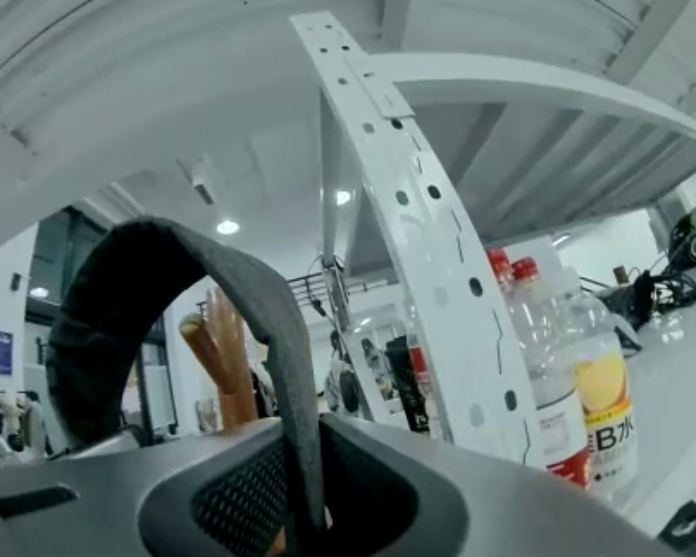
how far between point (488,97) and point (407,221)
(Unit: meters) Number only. 0.210
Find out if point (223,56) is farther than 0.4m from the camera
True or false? true
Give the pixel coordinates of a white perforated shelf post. (410,216)
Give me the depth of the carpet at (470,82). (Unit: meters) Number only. no carpet in this image
